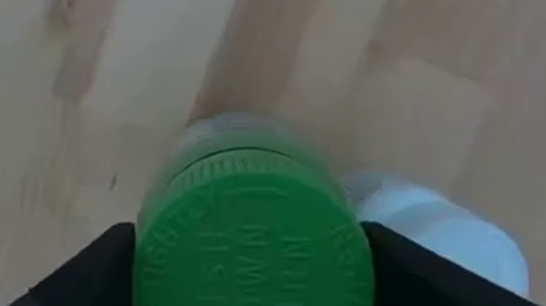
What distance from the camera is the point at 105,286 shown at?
0.076 metres

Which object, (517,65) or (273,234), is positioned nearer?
(273,234)

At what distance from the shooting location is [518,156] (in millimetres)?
203

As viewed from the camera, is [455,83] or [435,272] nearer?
[435,272]

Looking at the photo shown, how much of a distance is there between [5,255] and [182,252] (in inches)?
5.12

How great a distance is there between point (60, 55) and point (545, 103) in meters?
0.170

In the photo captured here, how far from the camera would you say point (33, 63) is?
0.574 ft

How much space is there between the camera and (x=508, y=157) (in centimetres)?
20.3

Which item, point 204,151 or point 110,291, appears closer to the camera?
point 110,291

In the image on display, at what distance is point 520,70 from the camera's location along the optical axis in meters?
0.198

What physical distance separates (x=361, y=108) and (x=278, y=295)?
0.114 metres

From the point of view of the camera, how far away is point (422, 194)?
0.181 m

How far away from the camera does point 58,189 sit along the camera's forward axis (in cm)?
18.3

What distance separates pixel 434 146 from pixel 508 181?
3.1cm

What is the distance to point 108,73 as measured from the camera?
179mm

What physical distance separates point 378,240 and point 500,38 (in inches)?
4.93

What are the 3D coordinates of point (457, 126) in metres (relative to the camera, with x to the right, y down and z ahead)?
(0.064, -0.009, 0.199)

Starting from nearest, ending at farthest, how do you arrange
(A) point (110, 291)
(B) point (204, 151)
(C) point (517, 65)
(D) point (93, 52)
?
(A) point (110, 291)
(B) point (204, 151)
(D) point (93, 52)
(C) point (517, 65)

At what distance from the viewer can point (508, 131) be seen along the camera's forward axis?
7.92 inches

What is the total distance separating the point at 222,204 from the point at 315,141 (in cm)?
10.9

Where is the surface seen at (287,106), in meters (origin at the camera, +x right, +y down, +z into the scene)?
(0.004, -0.016, 0.189)

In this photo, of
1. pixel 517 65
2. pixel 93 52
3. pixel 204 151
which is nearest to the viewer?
pixel 204 151

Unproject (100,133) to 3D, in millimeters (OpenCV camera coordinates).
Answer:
(-61, -7, 182)
